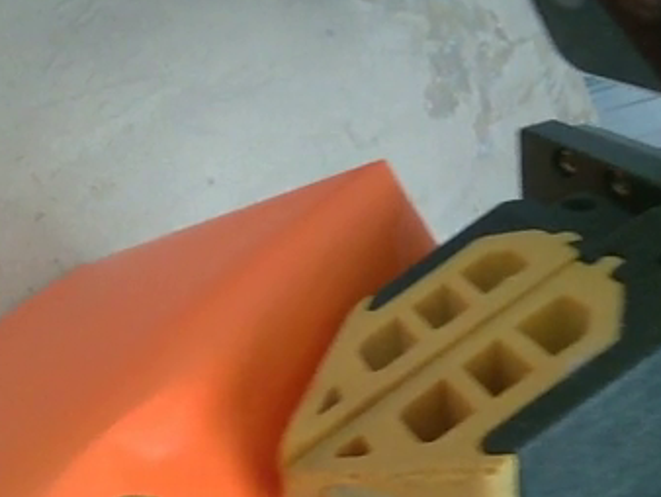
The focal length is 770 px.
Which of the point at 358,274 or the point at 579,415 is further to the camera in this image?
the point at 358,274

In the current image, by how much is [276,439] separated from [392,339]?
1.10 inches

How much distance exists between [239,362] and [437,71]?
1.239 ft

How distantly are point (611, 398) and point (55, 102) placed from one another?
237 millimetres

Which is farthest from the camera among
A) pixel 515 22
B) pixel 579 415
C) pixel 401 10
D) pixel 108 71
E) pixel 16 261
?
pixel 515 22

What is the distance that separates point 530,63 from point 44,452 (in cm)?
52.1

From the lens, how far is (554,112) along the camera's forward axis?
0.591 meters

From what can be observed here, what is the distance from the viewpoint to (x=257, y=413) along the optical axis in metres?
0.138

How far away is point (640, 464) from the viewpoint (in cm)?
12.0

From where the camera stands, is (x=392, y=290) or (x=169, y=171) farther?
(x=169, y=171)

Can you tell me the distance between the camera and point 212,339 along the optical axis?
0.141 meters

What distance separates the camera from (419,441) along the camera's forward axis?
5.05 inches

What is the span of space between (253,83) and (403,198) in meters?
0.197

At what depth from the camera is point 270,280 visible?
0.155m

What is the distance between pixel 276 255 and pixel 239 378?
32 mm

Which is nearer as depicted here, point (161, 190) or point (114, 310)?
point (114, 310)

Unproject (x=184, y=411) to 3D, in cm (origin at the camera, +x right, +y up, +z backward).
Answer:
(-2.5, -2.8, -12.8)

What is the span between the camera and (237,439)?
5.22 inches

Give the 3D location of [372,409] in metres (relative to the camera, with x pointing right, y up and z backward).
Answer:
(0.007, -0.027, -0.130)

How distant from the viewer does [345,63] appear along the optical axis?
16.43 inches

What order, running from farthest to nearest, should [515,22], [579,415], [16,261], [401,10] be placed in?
[515,22] > [401,10] > [16,261] > [579,415]

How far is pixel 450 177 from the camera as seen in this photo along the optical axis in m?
0.478

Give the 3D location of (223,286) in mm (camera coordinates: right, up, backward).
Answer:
(-22, -8, -154)
